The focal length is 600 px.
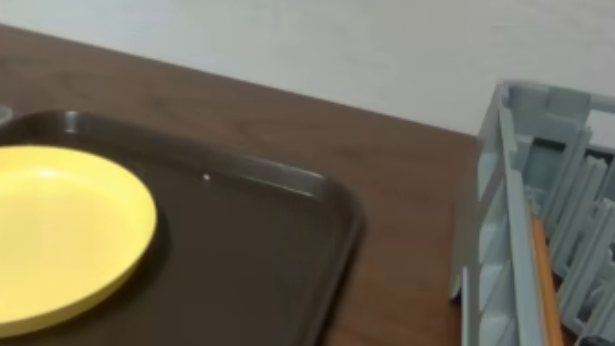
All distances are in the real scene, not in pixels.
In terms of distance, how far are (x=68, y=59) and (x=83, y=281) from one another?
38.6cm

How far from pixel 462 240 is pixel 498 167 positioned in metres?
0.074

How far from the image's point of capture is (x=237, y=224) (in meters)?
0.419

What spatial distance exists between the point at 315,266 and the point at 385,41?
0.291 meters

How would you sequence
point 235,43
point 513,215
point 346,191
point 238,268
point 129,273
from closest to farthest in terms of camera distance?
point 513,215 → point 129,273 → point 238,268 → point 346,191 → point 235,43

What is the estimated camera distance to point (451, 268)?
41.6 centimetres

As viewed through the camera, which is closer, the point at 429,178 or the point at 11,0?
the point at 429,178

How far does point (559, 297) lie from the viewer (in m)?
0.368

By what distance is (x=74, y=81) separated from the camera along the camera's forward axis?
0.597 m

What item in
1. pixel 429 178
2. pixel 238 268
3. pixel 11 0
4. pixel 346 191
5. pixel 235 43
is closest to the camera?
pixel 238 268

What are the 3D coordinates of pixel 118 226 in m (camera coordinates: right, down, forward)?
(-0.128, 0.036, 0.392)

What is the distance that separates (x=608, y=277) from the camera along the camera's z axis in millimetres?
395

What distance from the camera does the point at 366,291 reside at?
381 millimetres

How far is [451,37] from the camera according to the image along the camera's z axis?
1.902 feet

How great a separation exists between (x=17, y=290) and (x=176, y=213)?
0.402ft

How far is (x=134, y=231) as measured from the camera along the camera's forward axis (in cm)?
38.5

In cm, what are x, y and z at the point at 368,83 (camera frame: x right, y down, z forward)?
(6.2, -9.2, 62.2)

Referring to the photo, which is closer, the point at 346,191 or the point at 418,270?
the point at 418,270

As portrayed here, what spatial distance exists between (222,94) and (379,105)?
0.165 metres

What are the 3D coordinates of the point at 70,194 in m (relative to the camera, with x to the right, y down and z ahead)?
(-0.171, 0.016, 0.416)

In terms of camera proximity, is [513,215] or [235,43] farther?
[235,43]

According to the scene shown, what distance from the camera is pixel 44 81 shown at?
0.588 m

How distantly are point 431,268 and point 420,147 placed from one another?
186 mm
